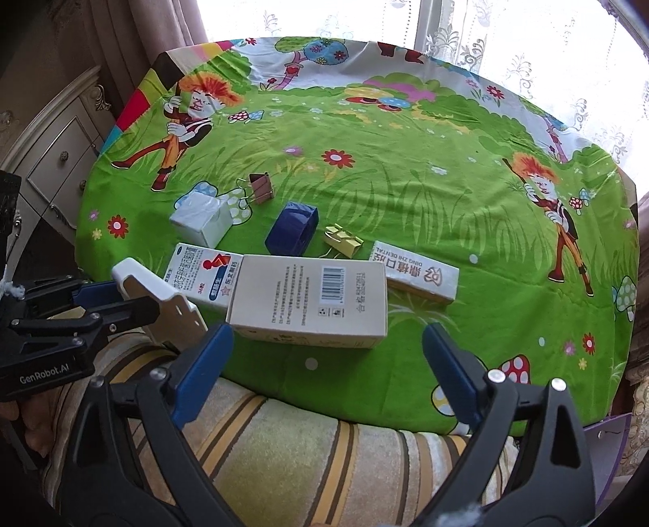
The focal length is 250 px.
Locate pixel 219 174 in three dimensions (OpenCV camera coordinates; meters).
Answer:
(-0.133, -0.095, 0.276)

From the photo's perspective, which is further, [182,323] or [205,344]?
[182,323]

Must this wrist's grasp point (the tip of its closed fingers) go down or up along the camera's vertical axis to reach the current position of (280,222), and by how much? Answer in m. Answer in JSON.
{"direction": "up", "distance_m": 0.061}

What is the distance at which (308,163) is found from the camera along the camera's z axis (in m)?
0.282

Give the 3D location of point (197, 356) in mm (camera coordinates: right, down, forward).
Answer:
(-50, 40, 79)

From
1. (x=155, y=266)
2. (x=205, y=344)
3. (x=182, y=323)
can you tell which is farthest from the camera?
(x=155, y=266)

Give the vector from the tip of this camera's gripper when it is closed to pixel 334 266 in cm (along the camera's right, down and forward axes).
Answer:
(0.3, -2.7, 3.0)

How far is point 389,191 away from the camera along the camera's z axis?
260mm

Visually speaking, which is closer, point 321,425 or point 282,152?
point 321,425

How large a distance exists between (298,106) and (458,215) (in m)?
0.298

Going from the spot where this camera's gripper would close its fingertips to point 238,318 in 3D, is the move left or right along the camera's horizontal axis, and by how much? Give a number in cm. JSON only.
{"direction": "left", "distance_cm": 5.6}

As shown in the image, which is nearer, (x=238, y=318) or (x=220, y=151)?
(x=238, y=318)

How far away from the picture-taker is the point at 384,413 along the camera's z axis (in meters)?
0.156

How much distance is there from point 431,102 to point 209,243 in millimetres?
438

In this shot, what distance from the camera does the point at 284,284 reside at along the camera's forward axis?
0.503ft

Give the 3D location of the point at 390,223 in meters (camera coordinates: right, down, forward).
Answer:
(0.060, -0.027, 0.238)

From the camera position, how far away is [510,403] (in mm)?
49

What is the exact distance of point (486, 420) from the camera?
4.6cm

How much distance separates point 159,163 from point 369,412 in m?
0.396

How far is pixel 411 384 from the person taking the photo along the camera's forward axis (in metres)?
0.166

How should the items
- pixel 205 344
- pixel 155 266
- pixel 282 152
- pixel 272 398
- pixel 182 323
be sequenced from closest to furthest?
pixel 205 344 → pixel 182 323 → pixel 272 398 → pixel 155 266 → pixel 282 152

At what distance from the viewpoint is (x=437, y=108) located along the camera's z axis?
1.207ft

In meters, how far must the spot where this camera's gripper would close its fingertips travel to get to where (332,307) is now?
0.017

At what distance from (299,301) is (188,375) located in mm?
86

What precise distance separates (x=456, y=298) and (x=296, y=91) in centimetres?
43.0

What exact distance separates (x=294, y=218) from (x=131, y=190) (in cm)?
24.7

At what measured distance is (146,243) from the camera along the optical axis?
0.748 ft
